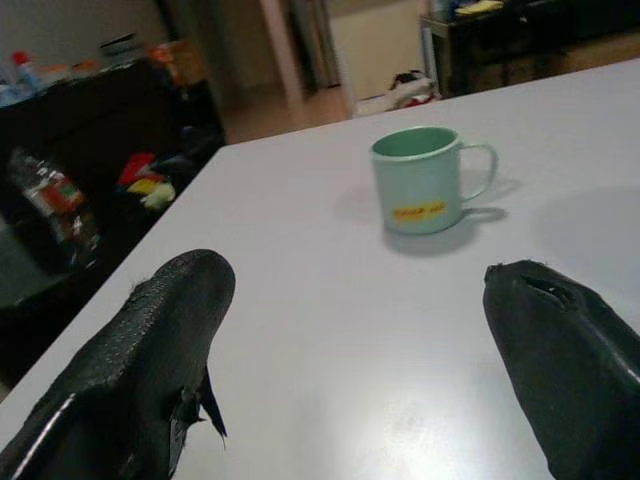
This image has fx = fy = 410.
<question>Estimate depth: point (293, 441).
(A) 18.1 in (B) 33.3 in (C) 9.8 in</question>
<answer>C</answer>
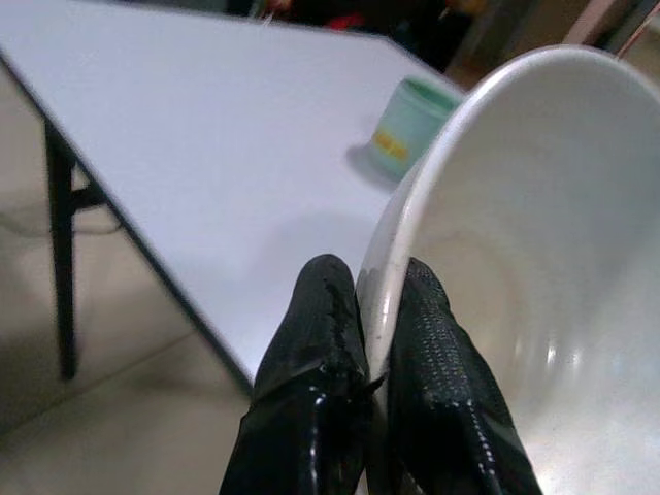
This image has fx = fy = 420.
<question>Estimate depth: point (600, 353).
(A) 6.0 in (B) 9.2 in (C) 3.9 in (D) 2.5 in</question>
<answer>A</answer>
